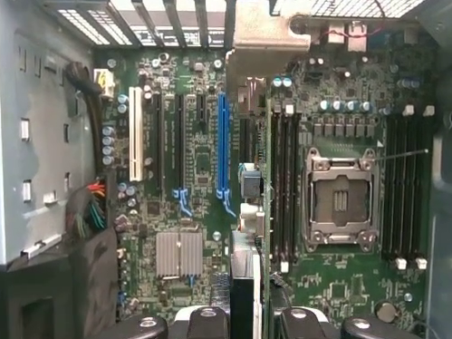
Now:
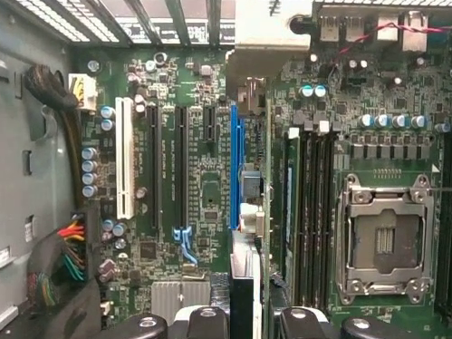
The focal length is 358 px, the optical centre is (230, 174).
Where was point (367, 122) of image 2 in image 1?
[324, 107]
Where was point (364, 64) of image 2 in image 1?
[321, 62]
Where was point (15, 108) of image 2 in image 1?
[59, 92]
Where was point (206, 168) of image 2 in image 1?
[199, 142]
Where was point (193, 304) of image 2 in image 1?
[189, 249]
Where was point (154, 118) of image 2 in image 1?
[158, 103]
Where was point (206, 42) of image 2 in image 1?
[199, 44]
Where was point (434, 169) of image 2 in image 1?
[379, 144]
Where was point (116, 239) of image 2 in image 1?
[128, 198]
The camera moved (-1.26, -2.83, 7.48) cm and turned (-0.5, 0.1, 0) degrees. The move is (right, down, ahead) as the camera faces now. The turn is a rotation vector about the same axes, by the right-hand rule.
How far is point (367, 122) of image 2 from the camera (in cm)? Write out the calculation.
Match in image 1: (324, 107)
Lens distortion: small
With the camera's turn undone = (324, 107) rotated by (0.5, -0.1, 0) degrees = (323, 104)
Parallax in x = 323 - 367 = -44 px
Pixels from centre = 323 - 230 = 93 px
Depth = (focal length * move right - pixels from centre * move ahead) / parallax = (358 * (-1.26) - 93 * 7.48) / (-44) = (-451.08 - 695.64) / (-44) = -1146.72 / (-44) = 26.1 cm
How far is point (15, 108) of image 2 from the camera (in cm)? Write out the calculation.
Match in image 1: (59, 92)
Lens distortion: small
With the camera's turn undone = (59, 92) rotated by (0.5, -0.1, 0) degrees = (58, 89)
Parallax in x = 58 - 15 = 43 px
Pixels from centre = 58 - 230 = -172 px
Depth = (focal length * move right - pixels from centre * move ahead) / parallax = (358 * (-1.26) - (-172) * 7.48) / 43 = (-451.08 - (-1286.56)) / 43 = 835.48 / 43 = 19.4 cm
